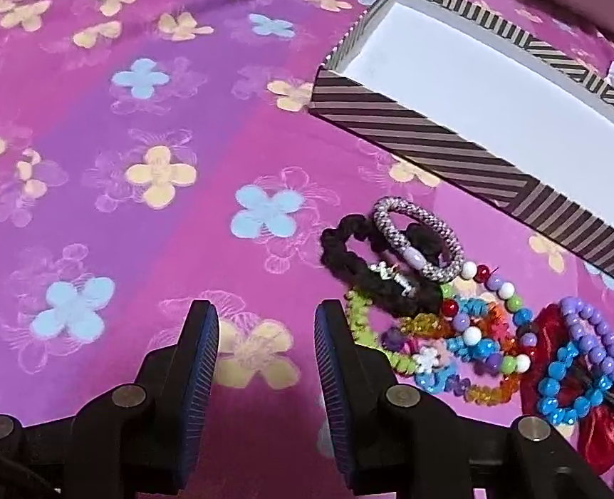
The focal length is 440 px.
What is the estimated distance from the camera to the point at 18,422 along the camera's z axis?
0.07m

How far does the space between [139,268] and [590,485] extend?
0.650 ft

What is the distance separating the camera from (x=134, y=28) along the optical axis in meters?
0.29

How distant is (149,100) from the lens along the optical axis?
259 millimetres

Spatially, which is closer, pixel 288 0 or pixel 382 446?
pixel 382 446

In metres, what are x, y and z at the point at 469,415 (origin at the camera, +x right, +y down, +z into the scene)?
(0.082, 0.084, 0.197)

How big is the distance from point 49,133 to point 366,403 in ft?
0.80

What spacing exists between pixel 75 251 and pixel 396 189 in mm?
187

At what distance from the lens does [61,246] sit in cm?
19.7

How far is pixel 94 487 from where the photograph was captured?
0.180 ft

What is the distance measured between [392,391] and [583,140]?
0.38 metres

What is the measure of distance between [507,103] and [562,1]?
0.38m

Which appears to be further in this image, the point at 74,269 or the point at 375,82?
the point at 375,82

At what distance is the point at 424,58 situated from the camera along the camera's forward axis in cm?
34.7

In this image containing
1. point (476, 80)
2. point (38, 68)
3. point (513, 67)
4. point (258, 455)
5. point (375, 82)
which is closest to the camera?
point (258, 455)

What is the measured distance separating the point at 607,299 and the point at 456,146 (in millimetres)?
159

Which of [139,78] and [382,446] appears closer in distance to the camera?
[382,446]

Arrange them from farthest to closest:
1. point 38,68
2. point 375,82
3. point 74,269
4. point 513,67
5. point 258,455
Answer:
point 513,67 > point 375,82 > point 38,68 > point 74,269 > point 258,455

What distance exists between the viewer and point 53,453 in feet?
0.21

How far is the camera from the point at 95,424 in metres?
0.07

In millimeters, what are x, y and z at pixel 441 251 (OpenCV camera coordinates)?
(69, 2, 218)

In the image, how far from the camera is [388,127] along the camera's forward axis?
26.3 cm

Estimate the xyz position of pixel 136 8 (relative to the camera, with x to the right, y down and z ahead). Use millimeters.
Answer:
(-136, -192, 295)
